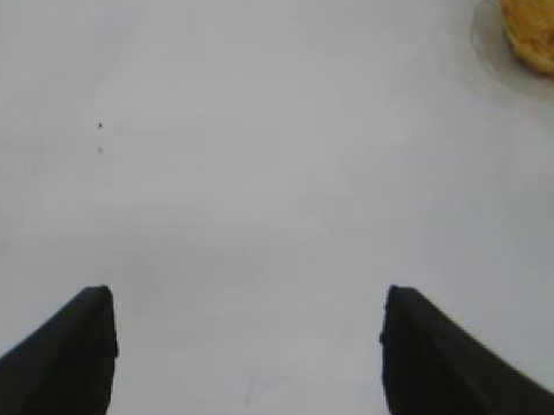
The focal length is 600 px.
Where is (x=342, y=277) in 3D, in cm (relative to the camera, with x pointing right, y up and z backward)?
(3.9, -4.2, -36.6)

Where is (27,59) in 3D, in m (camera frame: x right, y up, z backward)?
(-0.181, 0.107, -0.423)

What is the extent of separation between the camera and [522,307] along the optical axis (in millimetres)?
363

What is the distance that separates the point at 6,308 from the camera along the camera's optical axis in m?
0.35

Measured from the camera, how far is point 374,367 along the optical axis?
1.128ft

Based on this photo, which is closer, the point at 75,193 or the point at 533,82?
the point at 75,193

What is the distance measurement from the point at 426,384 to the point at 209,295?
26.5 centimetres

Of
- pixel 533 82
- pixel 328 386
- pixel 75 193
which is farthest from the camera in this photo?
pixel 533 82

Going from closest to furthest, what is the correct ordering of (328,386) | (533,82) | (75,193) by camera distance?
(328,386), (75,193), (533,82)

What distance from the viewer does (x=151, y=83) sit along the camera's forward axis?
0.42 m

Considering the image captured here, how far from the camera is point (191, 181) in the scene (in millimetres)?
388

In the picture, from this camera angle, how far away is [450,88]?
42.9cm

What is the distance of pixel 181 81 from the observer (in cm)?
42.2

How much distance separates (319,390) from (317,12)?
27.7 centimetres

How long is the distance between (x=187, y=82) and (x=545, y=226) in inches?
10.07

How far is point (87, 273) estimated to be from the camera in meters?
0.36

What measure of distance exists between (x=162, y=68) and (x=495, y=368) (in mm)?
374

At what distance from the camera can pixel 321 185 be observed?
39.2 cm

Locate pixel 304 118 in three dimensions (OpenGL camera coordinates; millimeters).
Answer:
(19, 62, -413)

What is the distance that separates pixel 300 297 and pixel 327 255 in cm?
3.2

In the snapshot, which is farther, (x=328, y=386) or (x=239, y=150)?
(x=239, y=150)

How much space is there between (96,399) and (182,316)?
24.5cm

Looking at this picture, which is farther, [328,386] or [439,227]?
[439,227]
